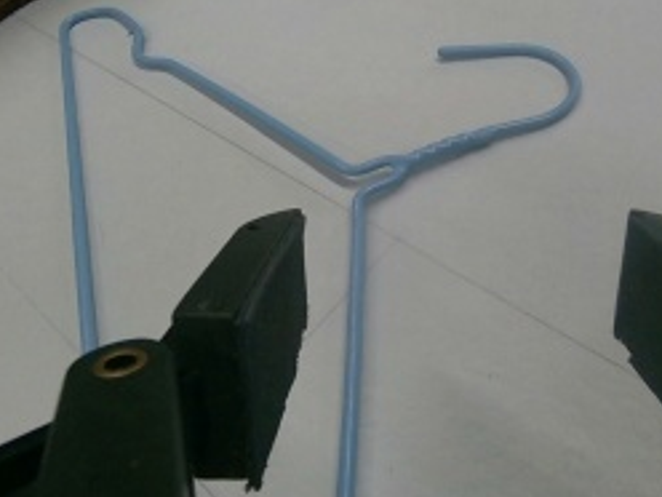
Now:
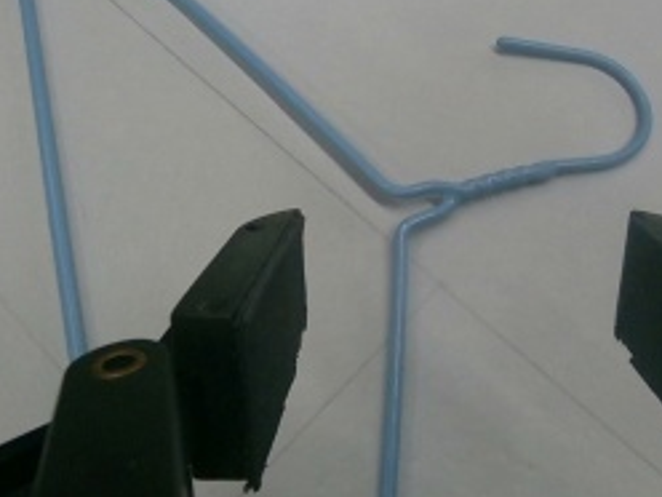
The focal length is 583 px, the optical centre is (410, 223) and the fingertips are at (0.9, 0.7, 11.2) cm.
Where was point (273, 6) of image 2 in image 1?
[255, 64]
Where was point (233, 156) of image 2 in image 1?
[222, 173]
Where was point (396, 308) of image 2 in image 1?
[355, 264]
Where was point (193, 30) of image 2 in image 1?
[193, 92]
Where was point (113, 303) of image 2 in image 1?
[121, 295]
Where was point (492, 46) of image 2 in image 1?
[435, 58]
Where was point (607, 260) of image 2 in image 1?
[550, 198]
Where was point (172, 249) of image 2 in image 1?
[171, 248]
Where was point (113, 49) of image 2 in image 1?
[132, 116]
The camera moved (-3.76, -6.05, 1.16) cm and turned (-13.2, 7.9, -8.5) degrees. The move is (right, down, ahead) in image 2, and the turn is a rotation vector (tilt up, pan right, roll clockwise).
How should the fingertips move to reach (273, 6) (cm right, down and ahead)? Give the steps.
Same point in image 1: (255, 64)
Lens distortion: small
With the camera's turn undone = (255, 64) rotated by (13.2, -7.9, 8.5) degrees = (184, -137)
Parallax in y = -137 − 6 = -143 px
Pixels from centre = -137 − 223 = -360 px
Depth = (focal length × move down − pixels from centre × move ahead) / parallax = (583 × (-6.05) − (-360) × 1.16) / (-143) = (-3527.15 − (-417.6)) / (-143) = -3109.55 / (-143) = 21.7 cm
Right of the camera = (x − centre x) × depth / focal length = (273 − 410) × 21.7 / 583 = -5.1 cm
Down from the camera = (y − centre y) × depth / focal length = (6 − 223) × 21.7 / 583 = -8.1 cm
Offset = (right, down, depth) − fingertips = (-5.1, -8.1, 21.7) − (0.9, 0.7, 11.2) = (-6.0, -8.8, 10.5) cm
Would the fingertips close on that exact spot? no
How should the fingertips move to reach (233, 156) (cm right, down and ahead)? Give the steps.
Same point in image 1: (222, 173)
Lens distortion: small
With the camera's turn undone = (222, 173) rotated by (13.2, -7.9, 8.5) degrees = (136, -12)
Parallax in y = -12 − 156 = -168 px
Pixels from centre = -12 − 223 = -235 px
Depth = (focal length × move down − pixels from centre × move ahead) / parallax = (583 × (-6.05) − (-235) × 1.16) / (-168) = (-3527.15 − (-272.6)) / (-168) = -3254.55 / (-168) = 19.4 cm
Right of the camera = (x − centre x) × depth / focal length = (233 − 410) × 19.4 / 583 = -5.9 cm
Down from the camera = (y − centre y) × depth / focal length = (156 − 223) × 19.4 / 583 = -2.2 cm
Offset = (right, down, depth) − fingertips = (-5.9, -2.2, 19.4) − (0.9, 0.7, 11.2) = (-6.8, -2.9, 8.2) cm
Would the fingertips close on that exact spot? no
